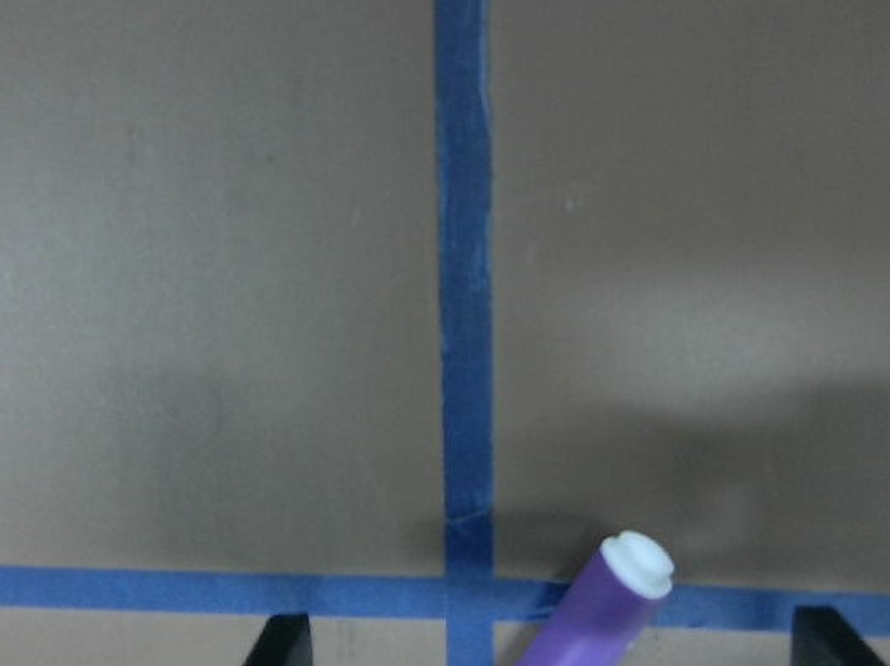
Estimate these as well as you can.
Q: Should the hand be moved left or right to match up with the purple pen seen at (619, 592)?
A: right
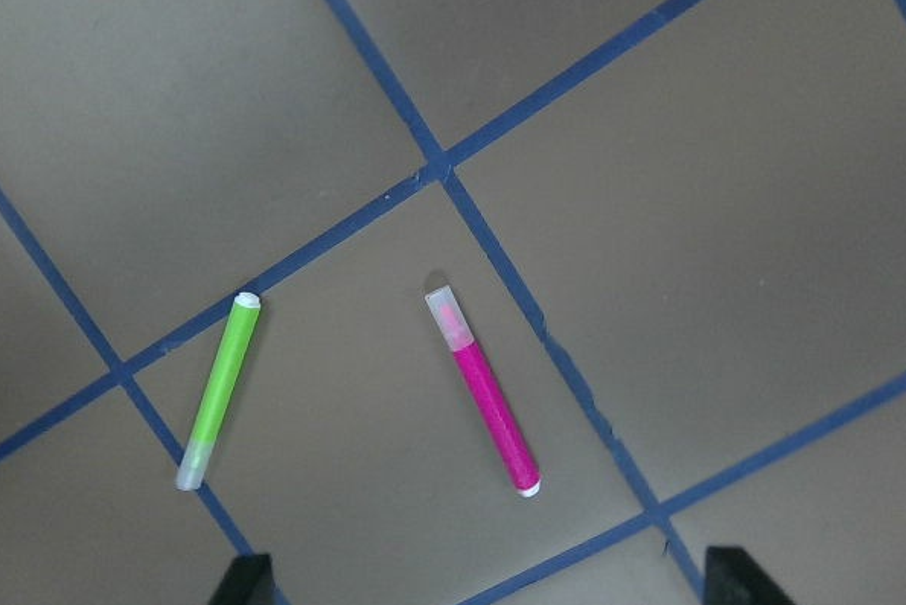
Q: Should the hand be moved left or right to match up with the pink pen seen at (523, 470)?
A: right
